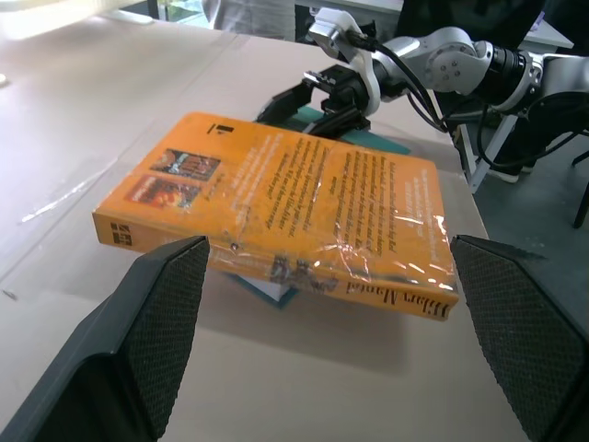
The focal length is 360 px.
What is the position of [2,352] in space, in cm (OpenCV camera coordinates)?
(-16.5, 7.3, 20.2)

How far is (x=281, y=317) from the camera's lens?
9.27 inches

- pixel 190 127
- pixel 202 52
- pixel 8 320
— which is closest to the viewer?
pixel 8 320

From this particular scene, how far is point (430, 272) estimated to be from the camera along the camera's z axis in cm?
21.5

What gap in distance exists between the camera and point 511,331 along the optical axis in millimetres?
75

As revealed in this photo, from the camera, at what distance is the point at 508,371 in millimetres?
74

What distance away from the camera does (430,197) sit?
0.882 ft

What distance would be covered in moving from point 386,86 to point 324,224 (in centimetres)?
23.5

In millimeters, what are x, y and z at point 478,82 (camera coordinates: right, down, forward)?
(198, -151, 386)

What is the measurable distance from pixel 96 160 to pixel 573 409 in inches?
14.87

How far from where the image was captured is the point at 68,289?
0.769 ft

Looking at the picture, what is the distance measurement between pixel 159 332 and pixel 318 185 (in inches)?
8.08

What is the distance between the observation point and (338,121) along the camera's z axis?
37.4 centimetres

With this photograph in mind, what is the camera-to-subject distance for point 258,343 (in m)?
0.22

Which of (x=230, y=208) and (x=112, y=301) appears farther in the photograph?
(x=230, y=208)

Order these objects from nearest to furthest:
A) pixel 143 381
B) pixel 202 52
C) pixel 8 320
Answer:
pixel 143 381, pixel 8 320, pixel 202 52

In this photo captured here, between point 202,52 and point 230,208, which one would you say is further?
point 202,52

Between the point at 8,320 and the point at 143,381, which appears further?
the point at 8,320

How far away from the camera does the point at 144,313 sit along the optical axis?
0.06m

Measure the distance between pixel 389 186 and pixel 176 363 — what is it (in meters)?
0.23

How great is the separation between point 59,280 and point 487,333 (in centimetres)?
25.5

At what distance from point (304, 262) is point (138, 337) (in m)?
0.15

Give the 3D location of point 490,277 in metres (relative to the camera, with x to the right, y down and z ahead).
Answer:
(0.045, 0.013, 0.083)
